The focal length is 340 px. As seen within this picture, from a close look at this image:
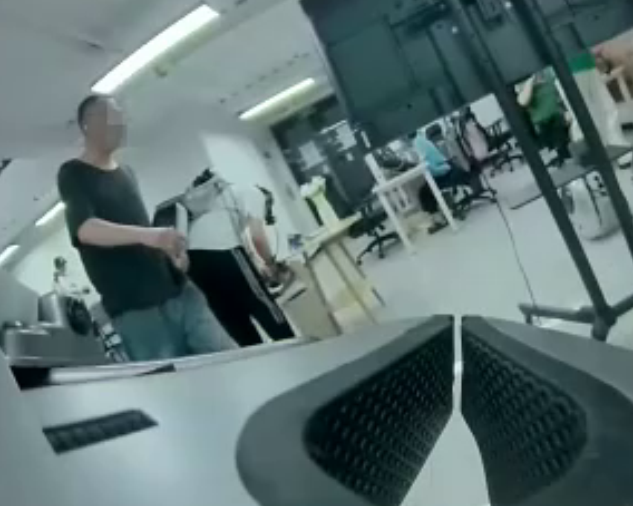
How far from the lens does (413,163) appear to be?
3137 mm

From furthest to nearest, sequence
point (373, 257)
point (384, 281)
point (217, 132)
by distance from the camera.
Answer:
point (217, 132)
point (373, 257)
point (384, 281)

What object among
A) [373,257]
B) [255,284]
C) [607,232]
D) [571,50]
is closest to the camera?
[571,50]

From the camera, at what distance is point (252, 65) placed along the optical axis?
4.167 metres

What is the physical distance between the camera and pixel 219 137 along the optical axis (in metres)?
4.918

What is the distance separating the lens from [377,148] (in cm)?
115.1

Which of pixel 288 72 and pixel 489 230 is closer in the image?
pixel 489 230

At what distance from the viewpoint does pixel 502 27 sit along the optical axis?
79.3 centimetres

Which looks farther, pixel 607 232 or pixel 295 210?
pixel 295 210

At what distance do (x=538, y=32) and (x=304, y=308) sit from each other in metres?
2.242

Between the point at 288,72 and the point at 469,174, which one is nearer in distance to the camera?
the point at 469,174

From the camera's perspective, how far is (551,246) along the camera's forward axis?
1.758m

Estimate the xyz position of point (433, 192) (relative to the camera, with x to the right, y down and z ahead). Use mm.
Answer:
(1169, -590, 3343)

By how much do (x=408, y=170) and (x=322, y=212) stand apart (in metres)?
1.200

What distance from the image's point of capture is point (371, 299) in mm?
2799

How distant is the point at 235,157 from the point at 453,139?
10.356ft

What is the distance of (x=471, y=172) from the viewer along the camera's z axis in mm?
3305

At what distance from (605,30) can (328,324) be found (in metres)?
2.357

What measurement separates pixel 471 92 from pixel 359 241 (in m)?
3.814

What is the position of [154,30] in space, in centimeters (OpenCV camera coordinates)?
(-157.8, -177.5, 270.6)

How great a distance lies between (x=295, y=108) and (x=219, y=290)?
3.208m

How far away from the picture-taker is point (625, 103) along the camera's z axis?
2.350 m

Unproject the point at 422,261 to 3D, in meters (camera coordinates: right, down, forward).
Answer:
(0.898, 0.102, 2.947)
